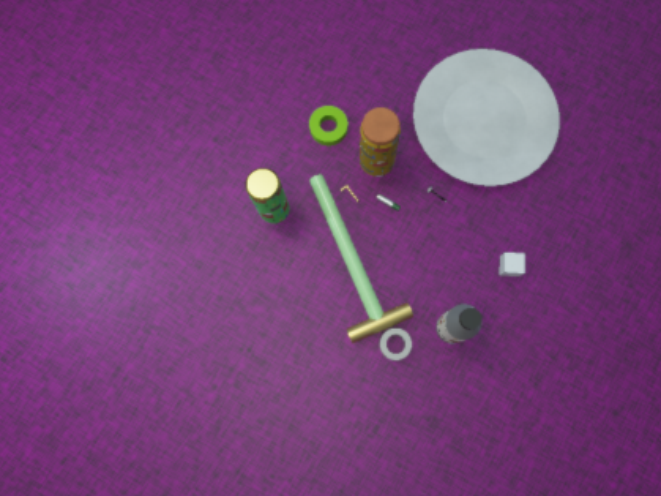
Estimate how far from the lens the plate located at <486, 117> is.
101.1 cm
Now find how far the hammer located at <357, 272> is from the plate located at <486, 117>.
37.1 cm
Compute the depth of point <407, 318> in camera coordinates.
92.2 cm
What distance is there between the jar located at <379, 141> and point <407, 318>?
28.9 cm
